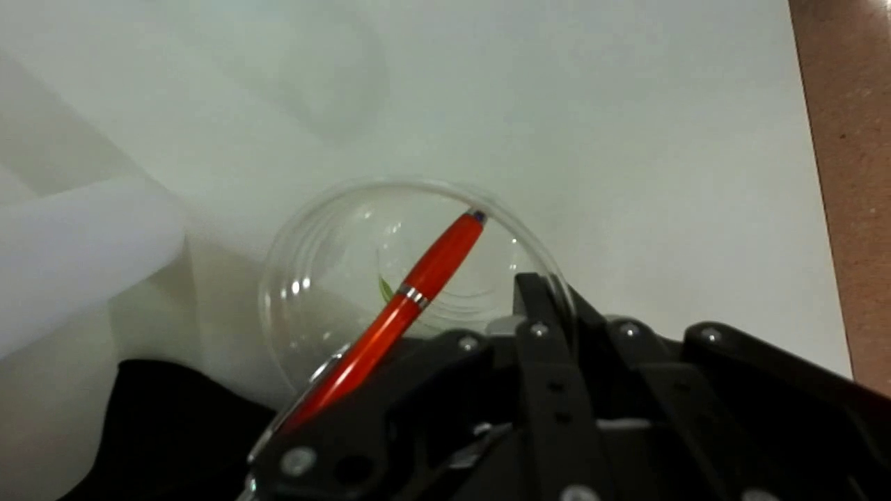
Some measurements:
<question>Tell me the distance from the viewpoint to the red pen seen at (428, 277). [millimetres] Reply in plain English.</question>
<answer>It's roughly 169 millimeters from the lens.</answer>
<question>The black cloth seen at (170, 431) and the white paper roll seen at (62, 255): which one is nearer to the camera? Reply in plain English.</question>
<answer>The white paper roll sits closer.</answer>
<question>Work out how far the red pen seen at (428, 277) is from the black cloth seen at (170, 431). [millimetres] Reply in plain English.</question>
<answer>Around 210 millimeters.</answer>
